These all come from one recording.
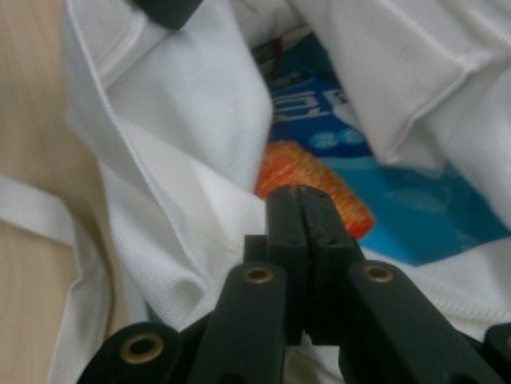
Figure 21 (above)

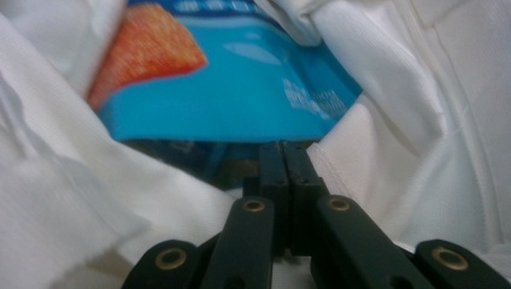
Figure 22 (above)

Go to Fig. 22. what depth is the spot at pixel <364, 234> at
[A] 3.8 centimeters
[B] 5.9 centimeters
[B]
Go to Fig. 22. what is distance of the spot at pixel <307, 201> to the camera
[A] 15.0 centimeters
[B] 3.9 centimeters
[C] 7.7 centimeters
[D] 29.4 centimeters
[C]
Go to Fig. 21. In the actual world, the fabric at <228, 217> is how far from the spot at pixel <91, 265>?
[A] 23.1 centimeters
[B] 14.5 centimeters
[B]
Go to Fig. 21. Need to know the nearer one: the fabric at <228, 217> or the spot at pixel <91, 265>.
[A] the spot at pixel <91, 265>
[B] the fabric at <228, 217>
[B]
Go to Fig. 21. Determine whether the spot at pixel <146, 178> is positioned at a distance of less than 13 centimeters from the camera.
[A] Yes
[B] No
[A]
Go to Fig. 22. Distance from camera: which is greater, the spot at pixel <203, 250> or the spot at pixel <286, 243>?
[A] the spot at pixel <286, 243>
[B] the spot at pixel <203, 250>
[A]
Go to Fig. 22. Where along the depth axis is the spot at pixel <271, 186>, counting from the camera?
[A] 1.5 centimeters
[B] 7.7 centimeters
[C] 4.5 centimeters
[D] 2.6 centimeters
[B]
